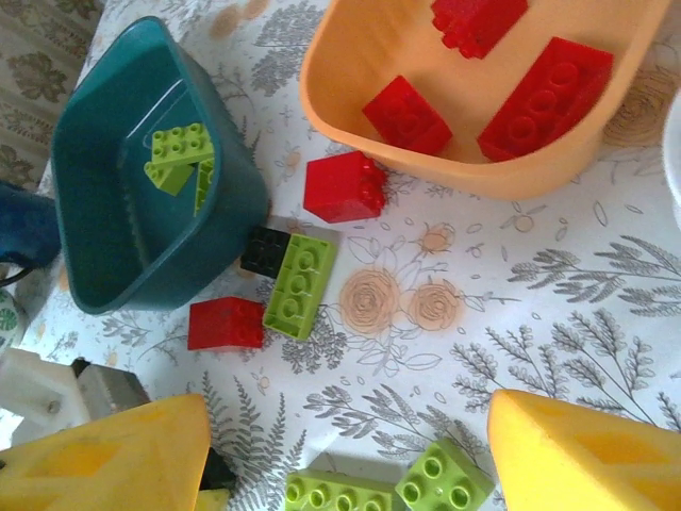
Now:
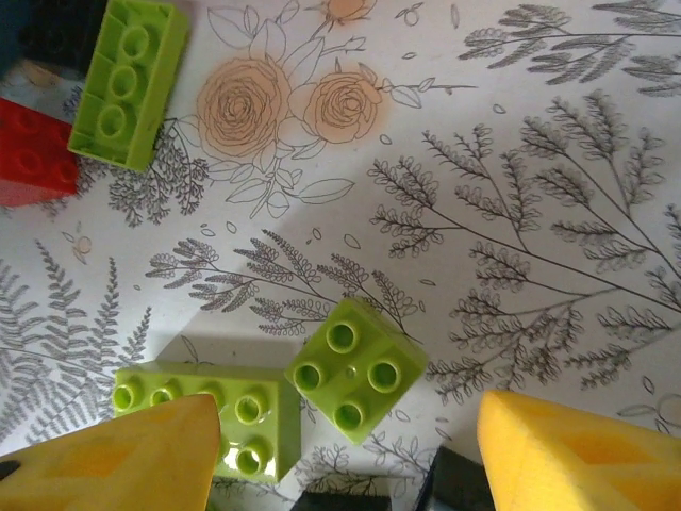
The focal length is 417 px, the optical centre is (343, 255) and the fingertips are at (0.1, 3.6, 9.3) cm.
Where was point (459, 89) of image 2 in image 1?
[509, 301]
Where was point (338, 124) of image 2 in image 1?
[430, 317]
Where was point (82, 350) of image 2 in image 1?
[259, 455]
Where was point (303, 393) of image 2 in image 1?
[408, 503]
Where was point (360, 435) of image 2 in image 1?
out of view
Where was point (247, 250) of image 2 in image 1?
[370, 397]
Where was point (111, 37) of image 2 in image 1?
[291, 256]
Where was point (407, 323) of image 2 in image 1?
[478, 459]
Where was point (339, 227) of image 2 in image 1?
[432, 387]
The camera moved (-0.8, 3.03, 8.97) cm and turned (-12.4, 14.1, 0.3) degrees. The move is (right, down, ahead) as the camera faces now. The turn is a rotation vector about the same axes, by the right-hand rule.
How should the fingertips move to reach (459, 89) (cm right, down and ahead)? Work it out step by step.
Same point in image 1: (509, 301)
Lens distortion: small
Corrected for the turn = (509, 301) rotated by (12.4, -14.1, -0.3) degrees = (398, 209)
Parallax in y = 209 − 89 = 120 px
Pixels from centre = 209 − 255 = -46 px
Depth = (focal length × move down − pixels from centre × move ahead) / parallax = (417 × 3.03 − (-46) × 8.97) / 120 = (1263.51 − (-412.62)) / 120 = 1676.13 / 120 = 14.0 cm
Right of the camera = (x − centre x) × depth / focal length = (459 − 343) × 14.0 / 417 = 3.9 cm
Down from the camera = (y − centre y) × depth / focal length = (89 − 255) × 14.0 / 417 = -5.6 cm
From the fingertips = (right, down, depth) − fingertips = (3.9, -5.6, 14.0) − (0.1, 3.6, 9.3) = (3.8, -9.2, 4.7) cm
If I closed now, would that point be between the fingertips? no
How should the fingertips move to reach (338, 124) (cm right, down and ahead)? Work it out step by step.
Same point in image 1: (430, 317)
Lens distortion: small
Corrected for the turn = (430, 317) rotated by (12.4, -14.1, -0.3) degrees = (326, 225)
Parallax in y = 225 − 124 = 101 px
Pixels from centre = 225 − 255 = -30 px
Depth = (focal length × move down − pixels from centre × move ahead) / parallax = (417 × 3.03 − (-30) × 8.97) / 101 = (1263.51 − (-269.1)) / 101 = 1532.61 / 101 = 15.2 cm
Right of the camera = (x − centre x) × depth / focal length = (338 − 343) × 15.2 / 417 = -0.2 cm
Down from the camera = (y − centre y) × depth / focal length = (124 − 255) × 15.2 / 417 = -4.8 cm
From the fingertips = (right, down, depth) − fingertips = (-0.2, -4.8, 15.2) − (0.1, 3.6, 9.3) = (-0.3, -8.4, 5.9) cm
If I closed now, would that point be between the fingertips? no
